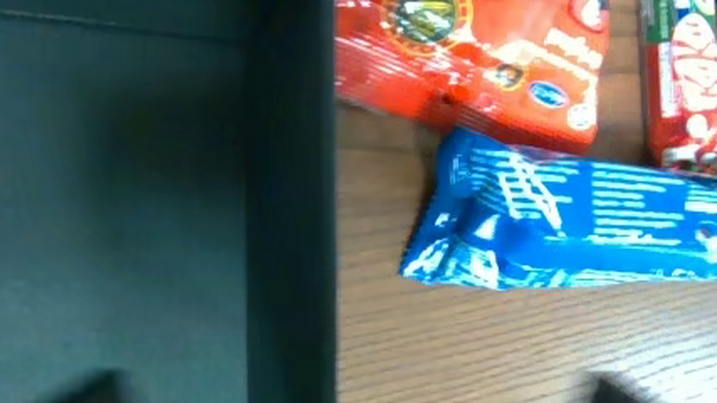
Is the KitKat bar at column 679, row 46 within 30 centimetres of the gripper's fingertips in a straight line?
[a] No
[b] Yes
b
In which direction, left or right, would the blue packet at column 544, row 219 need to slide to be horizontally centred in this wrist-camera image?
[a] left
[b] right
a
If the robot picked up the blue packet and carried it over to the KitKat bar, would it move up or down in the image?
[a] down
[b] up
b
